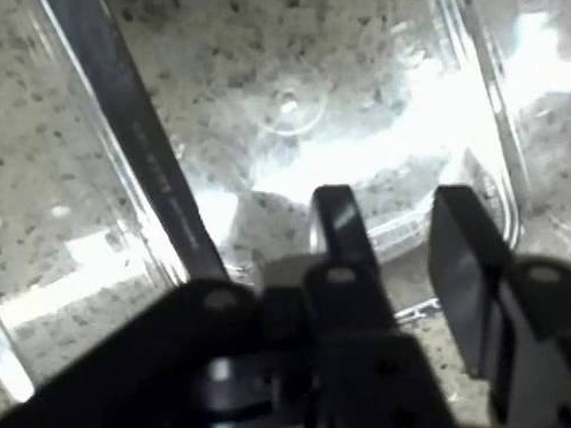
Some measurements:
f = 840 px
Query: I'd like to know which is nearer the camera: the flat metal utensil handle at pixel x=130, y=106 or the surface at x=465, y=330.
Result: the surface at x=465, y=330
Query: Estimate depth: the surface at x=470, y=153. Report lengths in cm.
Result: The depth is 22.9 cm.
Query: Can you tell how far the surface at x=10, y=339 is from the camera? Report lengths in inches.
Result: Roughly 9.2 in.
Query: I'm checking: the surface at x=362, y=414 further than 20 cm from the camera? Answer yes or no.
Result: no
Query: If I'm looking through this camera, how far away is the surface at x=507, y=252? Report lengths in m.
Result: I'd say 0.143 m.
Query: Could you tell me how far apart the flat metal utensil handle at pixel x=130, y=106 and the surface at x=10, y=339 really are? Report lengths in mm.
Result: About 77 mm apart.
